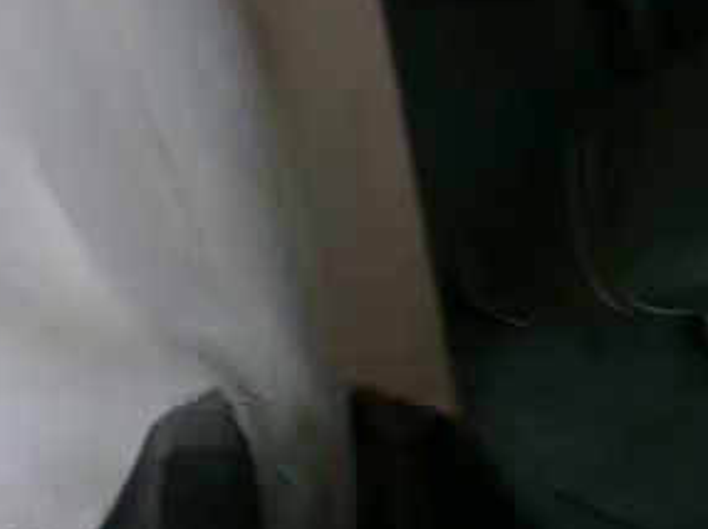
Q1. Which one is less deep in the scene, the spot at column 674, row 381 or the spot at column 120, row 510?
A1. the spot at column 120, row 510

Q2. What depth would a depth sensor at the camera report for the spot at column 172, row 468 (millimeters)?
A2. ~75 millimetres

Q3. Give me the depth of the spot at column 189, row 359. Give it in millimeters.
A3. ~98 millimetres

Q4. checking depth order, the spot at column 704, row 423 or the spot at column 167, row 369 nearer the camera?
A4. the spot at column 167, row 369

